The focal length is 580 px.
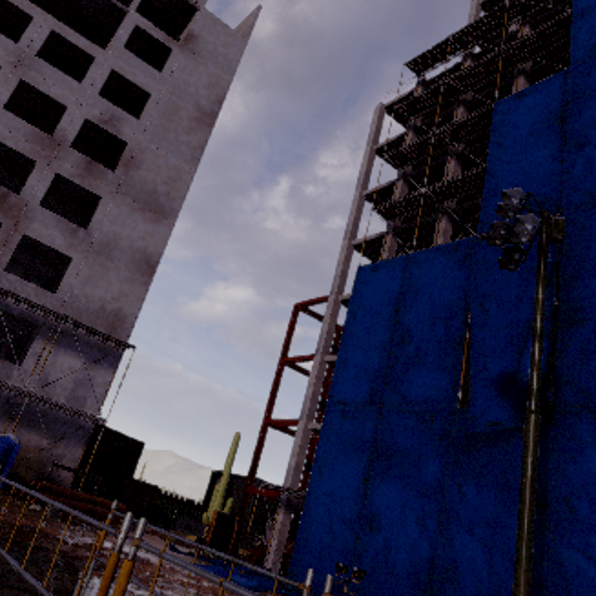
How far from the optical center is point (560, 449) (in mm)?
20413

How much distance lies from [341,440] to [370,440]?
1894 mm

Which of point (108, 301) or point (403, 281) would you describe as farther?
point (108, 301)

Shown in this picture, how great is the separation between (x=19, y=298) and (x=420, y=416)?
19245mm

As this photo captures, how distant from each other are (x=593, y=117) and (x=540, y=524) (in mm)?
16136

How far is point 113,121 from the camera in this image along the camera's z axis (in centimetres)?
3358

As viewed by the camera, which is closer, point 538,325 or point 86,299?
point 538,325

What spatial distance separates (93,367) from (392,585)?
17730 millimetres

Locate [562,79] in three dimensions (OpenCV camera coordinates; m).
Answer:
(12.23, -10.33, 26.93)

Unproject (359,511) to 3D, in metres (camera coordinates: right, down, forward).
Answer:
(2.49, 8.71, 26.01)

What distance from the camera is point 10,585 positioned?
8.10m

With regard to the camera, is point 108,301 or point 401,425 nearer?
point 401,425

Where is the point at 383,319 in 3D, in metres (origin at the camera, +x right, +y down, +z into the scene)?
(4.17, 0.87, 29.77)

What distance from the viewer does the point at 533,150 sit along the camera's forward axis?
26.6 meters

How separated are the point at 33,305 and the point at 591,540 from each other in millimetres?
24294

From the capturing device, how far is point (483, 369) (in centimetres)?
2353

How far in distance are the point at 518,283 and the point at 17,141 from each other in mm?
25958

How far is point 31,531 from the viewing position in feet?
55.2

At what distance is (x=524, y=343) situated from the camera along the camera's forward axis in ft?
74.6

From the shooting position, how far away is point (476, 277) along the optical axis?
1017 inches

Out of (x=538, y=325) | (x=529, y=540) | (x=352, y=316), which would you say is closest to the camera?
(x=529, y=540)

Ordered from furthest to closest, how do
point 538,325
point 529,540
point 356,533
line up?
point 356,533, point 538,325, point 529,540

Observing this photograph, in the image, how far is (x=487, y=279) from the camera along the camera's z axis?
25.3 metres
